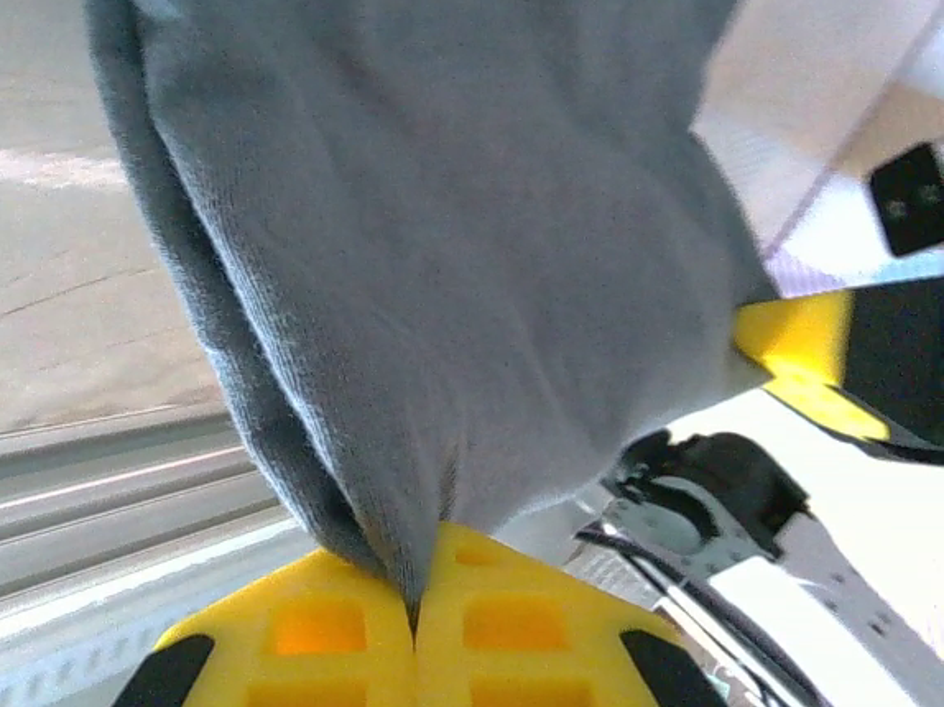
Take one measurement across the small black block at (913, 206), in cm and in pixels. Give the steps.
True size: about 3.8 cm
Opposite edges: (898, 158), (927, 247)
Apparent size = sqrt((927 - 898)^2 + (247 - 158)^2) = 94 px
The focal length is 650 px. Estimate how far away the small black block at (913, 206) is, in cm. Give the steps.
Depth = focal length * true size / apparent size = 650 * 3.8 / 94 = 26.3 cm
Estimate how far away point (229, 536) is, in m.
0.28
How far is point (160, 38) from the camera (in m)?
0.11
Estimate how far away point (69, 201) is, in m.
0.15
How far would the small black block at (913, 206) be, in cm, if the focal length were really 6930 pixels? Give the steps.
Depth = focal length * true size / apparent size = 6930 * 3.8 / 94 = 280.1 cm
